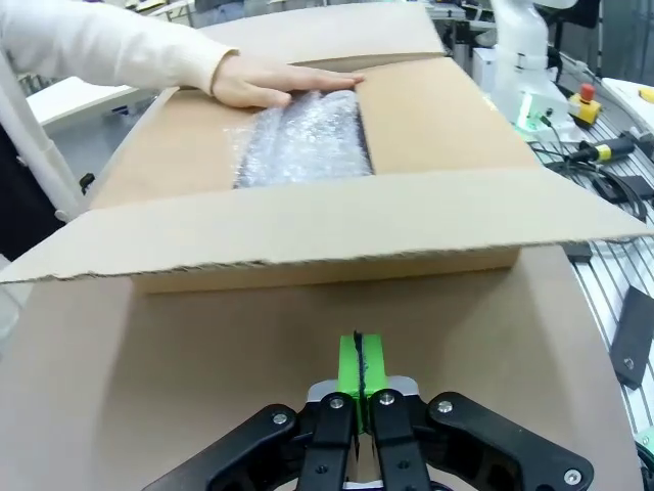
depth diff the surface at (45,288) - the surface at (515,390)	12.4 cm.
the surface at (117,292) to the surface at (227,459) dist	31.8 cm.
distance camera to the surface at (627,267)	44.1 cm.
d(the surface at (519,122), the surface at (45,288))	87.6 cm.
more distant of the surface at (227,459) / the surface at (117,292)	The surface at (117,292).
